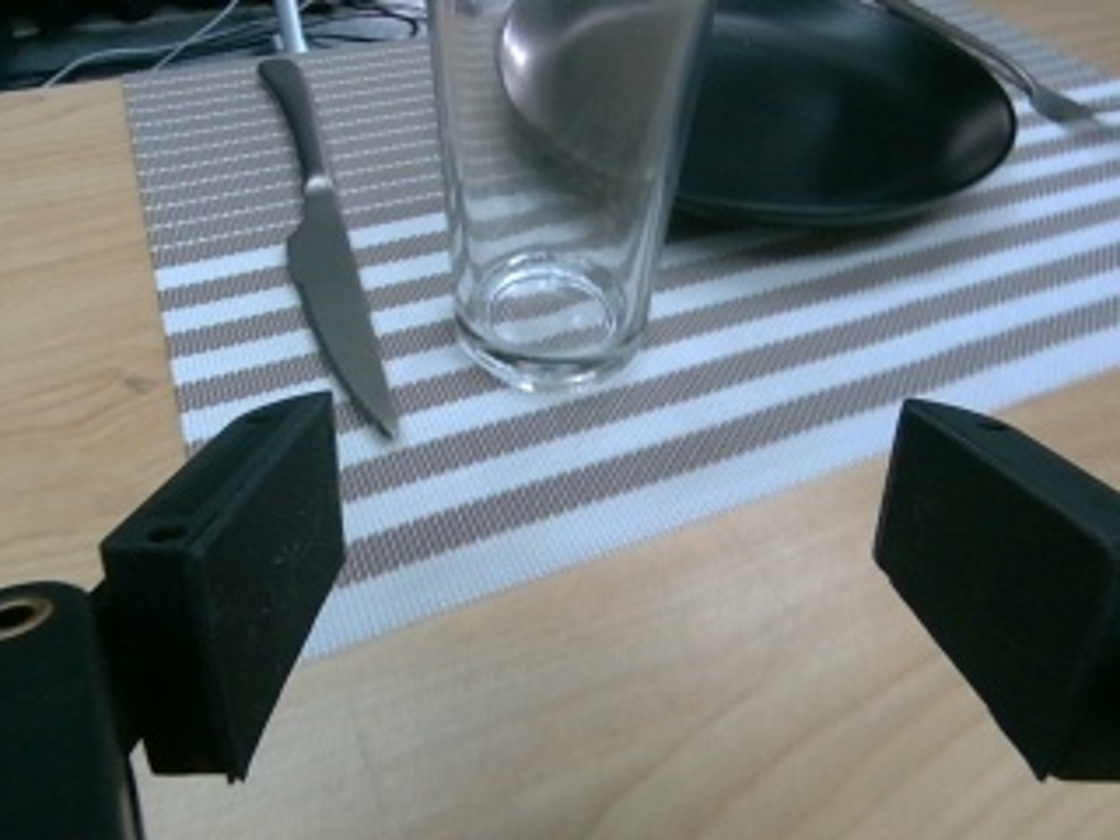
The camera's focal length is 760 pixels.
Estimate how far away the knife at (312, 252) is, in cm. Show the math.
Physical size ≈ 2.0 cm
Edge pixels: (289, 259), (349, 242)
Apparent size = sqrt((349 - 289)^2 + (259 - 242)^2) = 62 px
Distance = focal length * physical size / apparent size = 760 * 2.0 / 62 = 24.5 cm
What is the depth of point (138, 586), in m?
0.07
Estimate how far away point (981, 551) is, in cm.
8.2
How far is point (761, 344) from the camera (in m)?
0.23
